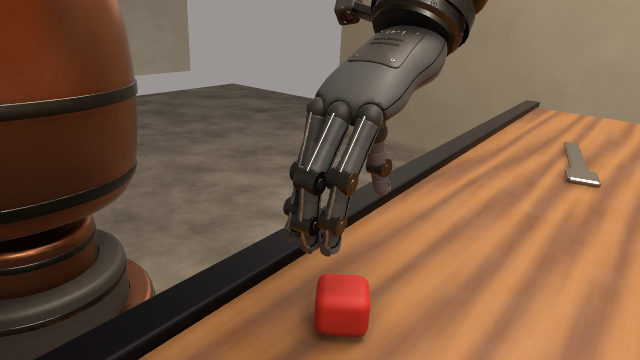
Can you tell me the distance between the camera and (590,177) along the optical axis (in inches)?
25.84

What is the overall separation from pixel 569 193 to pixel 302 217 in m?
0.523

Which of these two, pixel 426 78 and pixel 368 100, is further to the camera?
pixel 426 78

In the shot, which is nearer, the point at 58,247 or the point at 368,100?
the point at 368,100

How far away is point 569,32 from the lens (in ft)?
8.962

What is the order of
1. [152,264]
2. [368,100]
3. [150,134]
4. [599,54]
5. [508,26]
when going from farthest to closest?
[150,134] > [508,26] > [599,54] > [152,264] > [368,100]

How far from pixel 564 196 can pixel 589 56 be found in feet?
8.508

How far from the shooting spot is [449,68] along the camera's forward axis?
322.7cm

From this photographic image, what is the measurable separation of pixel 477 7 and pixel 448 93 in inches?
124.39

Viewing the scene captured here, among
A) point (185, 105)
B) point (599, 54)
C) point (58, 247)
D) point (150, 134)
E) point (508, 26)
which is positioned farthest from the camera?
point (185, 105)

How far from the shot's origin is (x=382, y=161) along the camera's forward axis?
1.026 ft

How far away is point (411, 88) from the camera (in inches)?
9.78

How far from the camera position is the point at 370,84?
0.240 metres

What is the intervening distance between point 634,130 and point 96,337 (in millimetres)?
1153

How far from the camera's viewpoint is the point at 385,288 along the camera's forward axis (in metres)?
0.382

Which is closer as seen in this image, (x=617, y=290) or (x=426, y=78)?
(x=426, y=78)

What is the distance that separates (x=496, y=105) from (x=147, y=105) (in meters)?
3.402

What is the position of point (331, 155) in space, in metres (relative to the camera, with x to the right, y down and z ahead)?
(0.006, -0.013, 0.237)

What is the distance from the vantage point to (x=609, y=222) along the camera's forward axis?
0.534 m

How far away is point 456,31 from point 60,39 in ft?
1.687

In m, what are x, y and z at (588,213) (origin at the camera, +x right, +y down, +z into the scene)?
(0.338, 0.042, 0.556)

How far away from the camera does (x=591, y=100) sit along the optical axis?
2.757 meters

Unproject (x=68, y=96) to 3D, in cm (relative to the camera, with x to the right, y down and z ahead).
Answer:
(-33.2, -11.0, 58.3)
